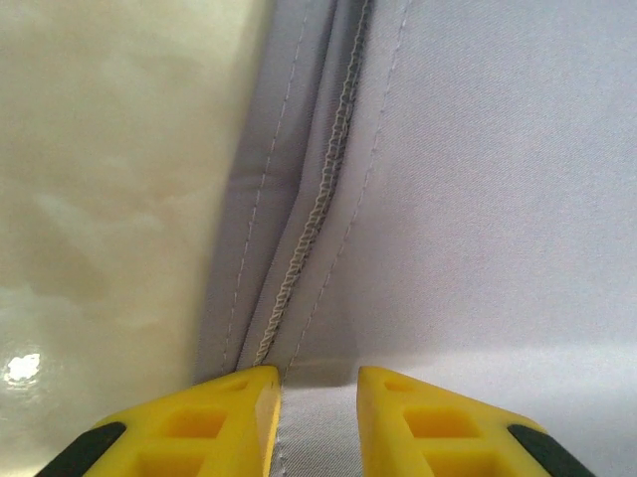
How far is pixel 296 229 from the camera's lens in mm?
84

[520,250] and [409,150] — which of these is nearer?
[409,150]

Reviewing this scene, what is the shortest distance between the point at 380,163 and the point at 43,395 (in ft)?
0.28

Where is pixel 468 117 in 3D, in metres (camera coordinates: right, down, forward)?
(0.037, -0.030, 0.093)

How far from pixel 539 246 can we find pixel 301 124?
0.08 m

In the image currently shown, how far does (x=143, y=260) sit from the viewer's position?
7.7 centimetres

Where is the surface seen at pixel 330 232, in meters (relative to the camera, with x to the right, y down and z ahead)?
(0.004, -0.002, 0.088)

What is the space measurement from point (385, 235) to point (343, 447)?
0.204ft

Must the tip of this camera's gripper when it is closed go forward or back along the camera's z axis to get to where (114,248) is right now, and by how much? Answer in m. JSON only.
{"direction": "back", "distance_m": 0.020}

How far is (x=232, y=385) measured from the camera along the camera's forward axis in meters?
0.08

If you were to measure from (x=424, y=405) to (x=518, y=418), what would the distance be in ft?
0.05

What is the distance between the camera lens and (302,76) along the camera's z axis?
0.08 meters

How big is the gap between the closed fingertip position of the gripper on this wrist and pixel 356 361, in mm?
13

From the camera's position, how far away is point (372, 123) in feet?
0.28

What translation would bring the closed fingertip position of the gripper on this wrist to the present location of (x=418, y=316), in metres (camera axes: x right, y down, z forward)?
(0.028, -0.014, 0.011)

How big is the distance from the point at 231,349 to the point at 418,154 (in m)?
0.06

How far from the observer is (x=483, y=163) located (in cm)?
9.8

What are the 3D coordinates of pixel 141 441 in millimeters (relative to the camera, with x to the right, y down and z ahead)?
(-26, 30, 59)

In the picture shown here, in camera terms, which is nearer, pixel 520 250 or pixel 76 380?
pixel 76 380

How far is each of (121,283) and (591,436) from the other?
177 millimetres

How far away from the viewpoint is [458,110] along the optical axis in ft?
0.30

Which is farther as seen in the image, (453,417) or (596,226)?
(596,226)

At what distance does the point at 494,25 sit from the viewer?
0.288 ft

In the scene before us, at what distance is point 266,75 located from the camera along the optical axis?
75 millimetres

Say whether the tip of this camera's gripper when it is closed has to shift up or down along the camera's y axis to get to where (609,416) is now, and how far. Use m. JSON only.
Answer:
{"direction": "down", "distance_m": 0.034}
